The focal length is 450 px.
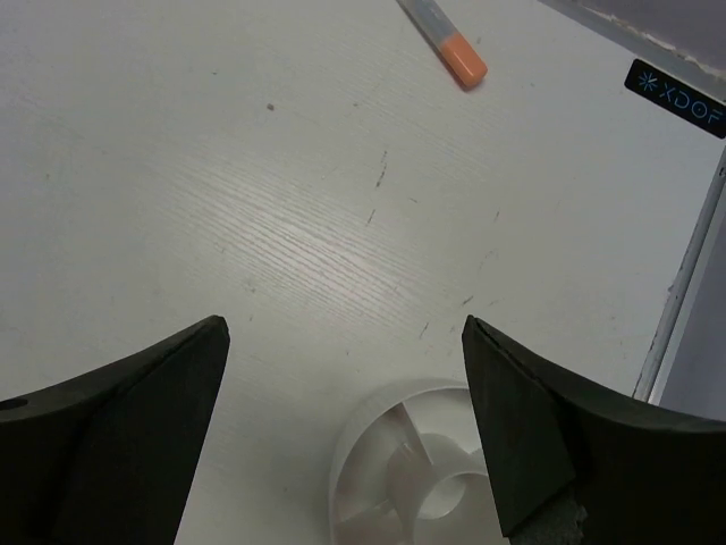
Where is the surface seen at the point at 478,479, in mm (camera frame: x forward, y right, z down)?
(279, 73, 127)

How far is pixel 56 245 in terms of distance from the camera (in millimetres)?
347

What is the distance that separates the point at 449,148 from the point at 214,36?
0.23m

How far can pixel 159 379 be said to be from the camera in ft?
0.34

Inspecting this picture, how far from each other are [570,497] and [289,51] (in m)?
0.40

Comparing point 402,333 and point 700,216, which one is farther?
point 700,216

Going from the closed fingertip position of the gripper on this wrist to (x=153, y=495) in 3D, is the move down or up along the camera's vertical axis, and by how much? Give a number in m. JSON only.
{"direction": "down", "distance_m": 0.033}

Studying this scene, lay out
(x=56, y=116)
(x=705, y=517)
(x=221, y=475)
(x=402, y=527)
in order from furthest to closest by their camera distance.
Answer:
(x=56, y=116) → (x=221, y=475) → (x=402, y=527) → (x=705, y=517)

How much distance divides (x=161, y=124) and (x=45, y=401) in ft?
1.13

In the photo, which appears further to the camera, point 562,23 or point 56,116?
point 562,23

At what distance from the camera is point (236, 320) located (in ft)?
1.16

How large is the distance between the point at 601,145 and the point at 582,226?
0.08 m

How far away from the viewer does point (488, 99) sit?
398mm

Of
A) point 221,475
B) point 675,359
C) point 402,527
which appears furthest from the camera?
point 675,359

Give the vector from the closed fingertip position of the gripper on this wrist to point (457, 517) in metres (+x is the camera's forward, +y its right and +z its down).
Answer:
(0.131, 0.066, 0.135)

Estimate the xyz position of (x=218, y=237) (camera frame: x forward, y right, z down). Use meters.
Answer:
(0.360, -0.118, -0.033)

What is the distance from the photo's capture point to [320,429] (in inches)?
13.75

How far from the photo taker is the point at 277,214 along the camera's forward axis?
367 millimetres

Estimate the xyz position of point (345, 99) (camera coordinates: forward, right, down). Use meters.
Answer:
(0.385, -0.016, -0.156)

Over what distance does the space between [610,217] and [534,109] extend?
11.9 centimetres

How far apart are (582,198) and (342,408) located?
0.28 m

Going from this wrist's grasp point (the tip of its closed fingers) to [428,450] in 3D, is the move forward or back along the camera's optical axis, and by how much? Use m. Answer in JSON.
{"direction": "forward", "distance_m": 0.121}

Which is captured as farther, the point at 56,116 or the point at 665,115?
the point at 665,115

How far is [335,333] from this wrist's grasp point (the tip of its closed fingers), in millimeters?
213

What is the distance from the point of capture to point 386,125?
0.39 metres

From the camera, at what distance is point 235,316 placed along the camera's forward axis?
1.161 feet

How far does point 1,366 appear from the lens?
1.091 feet
